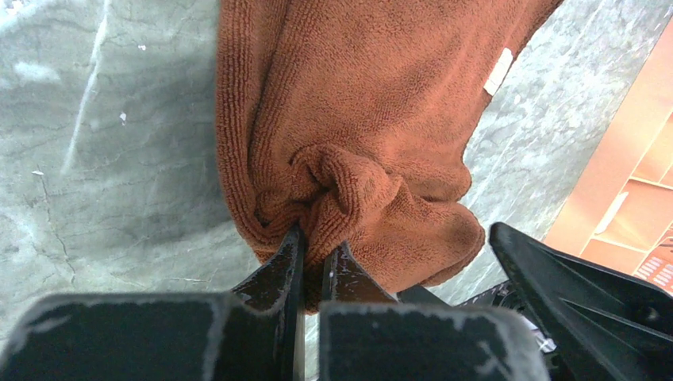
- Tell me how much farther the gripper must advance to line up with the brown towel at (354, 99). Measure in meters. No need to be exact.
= 0.04
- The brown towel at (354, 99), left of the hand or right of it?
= right
